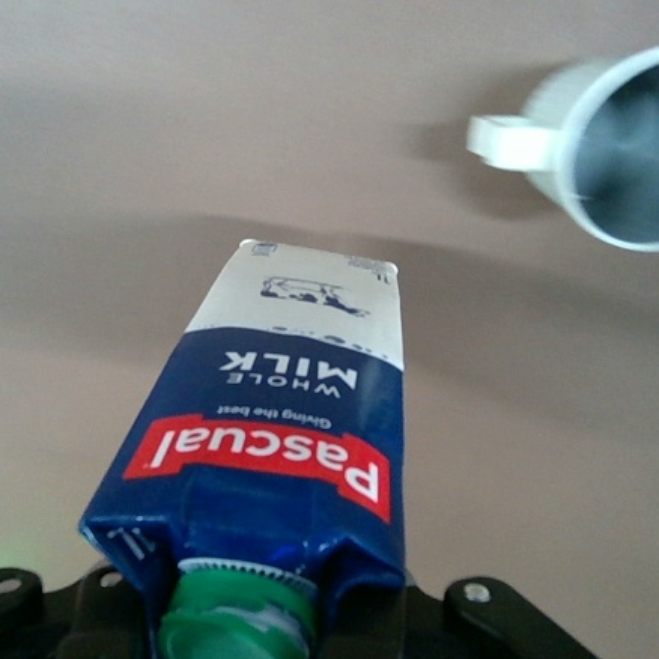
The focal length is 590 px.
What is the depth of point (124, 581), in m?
0.12
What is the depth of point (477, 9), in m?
0.31
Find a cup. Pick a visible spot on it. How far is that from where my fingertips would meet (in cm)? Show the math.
Where the fingertips would meet: at (261, 554), depth ≈ 16.4 cm
Cup: at (649, 143), depth ≈ 31.6 cm
Ahead = object depth - fingertip depth = 31.6 - 16.4 = 15.2 cm
Right of the fingertips ≈ 20.2 cm
Down from the fingertips ≈ -16.6 cm
Distance = √(ahead² + right² + down²) = √(15.2² + 20.2² + (-16.6)²) = 30.2 cm
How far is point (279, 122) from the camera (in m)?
0.34
